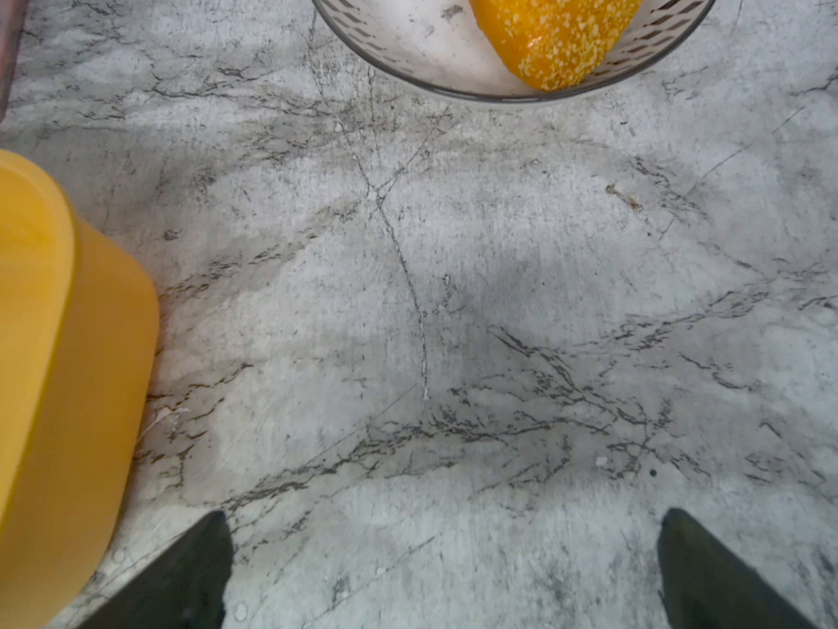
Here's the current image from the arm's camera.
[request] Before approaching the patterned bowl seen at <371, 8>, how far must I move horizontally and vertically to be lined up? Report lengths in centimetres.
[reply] Move 4.2 cm to the left and 10.8 cm up to align with the patterned bowl seen at <371, 8>.
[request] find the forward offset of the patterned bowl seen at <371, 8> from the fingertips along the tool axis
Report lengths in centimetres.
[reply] 21.2 cm or so.
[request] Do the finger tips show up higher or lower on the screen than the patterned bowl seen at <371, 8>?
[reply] The finger tips are lower in the photo.
